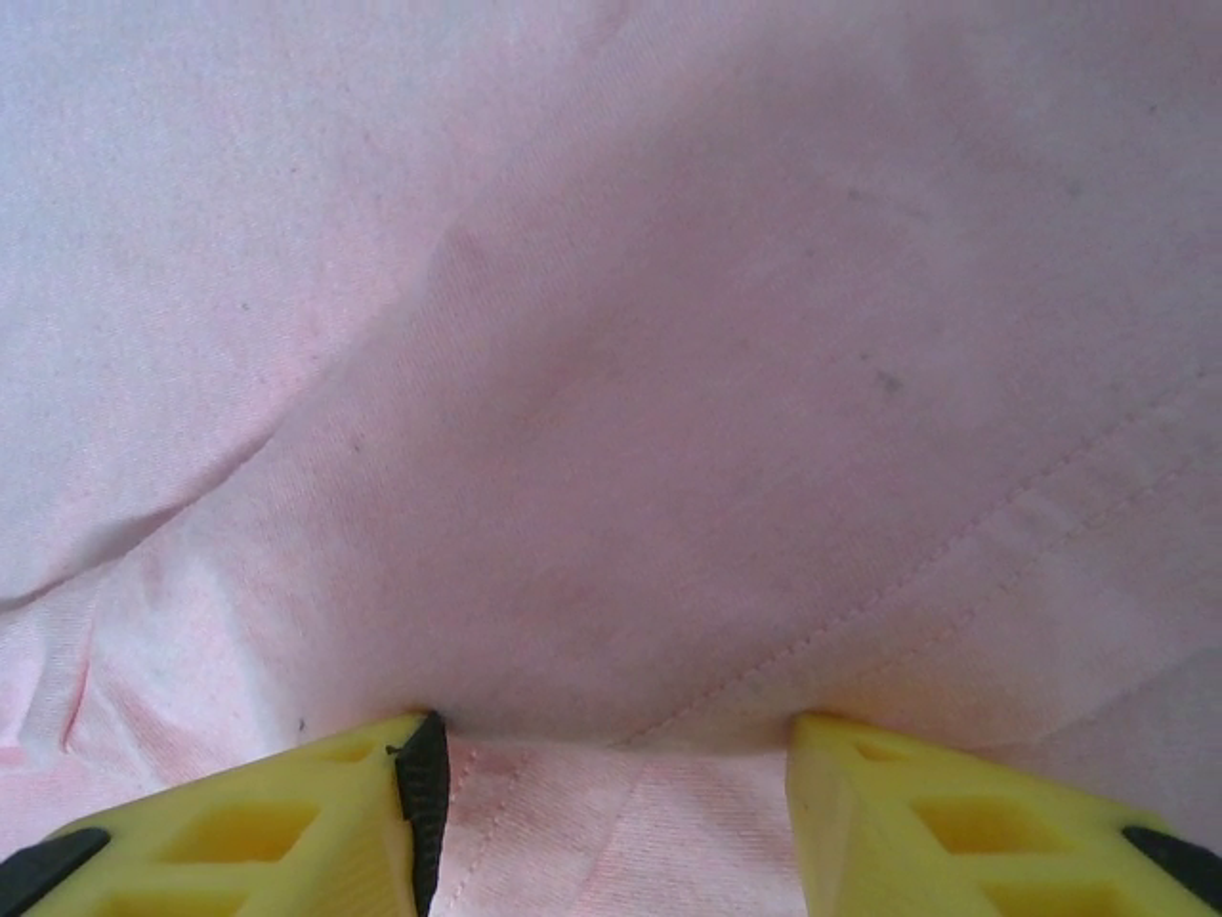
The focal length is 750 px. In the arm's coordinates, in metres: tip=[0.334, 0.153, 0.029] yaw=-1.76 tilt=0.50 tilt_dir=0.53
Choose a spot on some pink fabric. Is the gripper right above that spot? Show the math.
Pink fabric: pixel (608, 383)
Where the gripper would land: (656, 698)
Error right in the picture ≈ -0.008 m
Error up in the picture ≈ 0.046 m
Picture right, in the arm's axes = (cos(yaw), sin(yaw)) = (cos(-1.76), sin(-1.76)) = (-0.188, -0.982)
Picture up, in the arm's axes = (-sin(yaw), cos(yaw)) = (0.982, -0.188)
Move = error right × picture right + error up × picture up = -0.008 × (-0.188, -0.982) + 0.046 × (0.982, -0.188) = (0.047, -0.001) m
Goal = tip + move = (0.334, 0.153) + (0.047, -0.001) = (0.381, 0.152) m
Distance to move = √(0.047² + (-0.001)²) = 0.047 m
Lined up (within 0.02 m)? 0.047 ≥ 0.02, so no
